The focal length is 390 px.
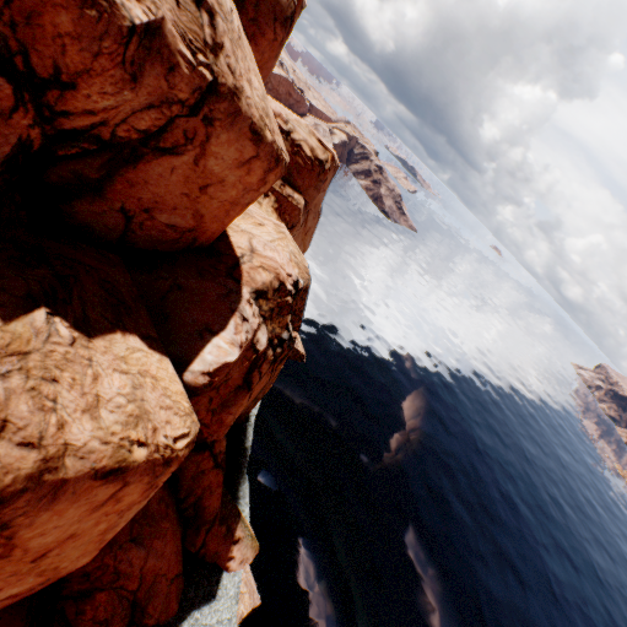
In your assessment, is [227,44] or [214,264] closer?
[227,44]

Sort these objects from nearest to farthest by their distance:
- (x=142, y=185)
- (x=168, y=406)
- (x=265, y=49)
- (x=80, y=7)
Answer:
(x=80, y=7) < (x=168, y=406) < (x=142, y=185) < (x=265, y=49)

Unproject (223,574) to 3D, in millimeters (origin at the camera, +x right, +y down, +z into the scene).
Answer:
(-5969, 17346, 27099)

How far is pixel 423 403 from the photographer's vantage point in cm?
6456

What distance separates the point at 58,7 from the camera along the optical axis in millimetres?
10189

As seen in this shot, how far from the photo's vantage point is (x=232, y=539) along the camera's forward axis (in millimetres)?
28169

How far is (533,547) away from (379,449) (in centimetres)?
3085

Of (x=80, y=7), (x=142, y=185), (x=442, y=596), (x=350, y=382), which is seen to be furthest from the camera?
(x=350, y=382)

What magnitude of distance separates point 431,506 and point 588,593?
115 feet

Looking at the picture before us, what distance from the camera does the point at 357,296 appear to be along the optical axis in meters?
74.1

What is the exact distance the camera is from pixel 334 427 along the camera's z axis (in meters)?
45.4

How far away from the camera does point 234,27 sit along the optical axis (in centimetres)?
1794

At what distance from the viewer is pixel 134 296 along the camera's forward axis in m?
16.9

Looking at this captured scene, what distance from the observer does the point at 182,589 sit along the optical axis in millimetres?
23789

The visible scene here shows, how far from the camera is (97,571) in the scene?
18.2m

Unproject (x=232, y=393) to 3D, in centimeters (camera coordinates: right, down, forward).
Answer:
(-478, 466, 2347)

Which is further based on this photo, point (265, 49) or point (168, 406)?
point (265, 49)

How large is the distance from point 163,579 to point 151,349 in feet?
44.8

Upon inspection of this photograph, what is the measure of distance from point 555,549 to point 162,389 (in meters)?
72.3

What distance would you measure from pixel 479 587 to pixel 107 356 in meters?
49.4

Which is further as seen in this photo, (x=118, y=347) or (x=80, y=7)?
(x=118, y=347)

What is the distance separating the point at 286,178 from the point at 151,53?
26958mm

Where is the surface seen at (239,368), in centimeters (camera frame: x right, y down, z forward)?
(-417, 308, 2245)
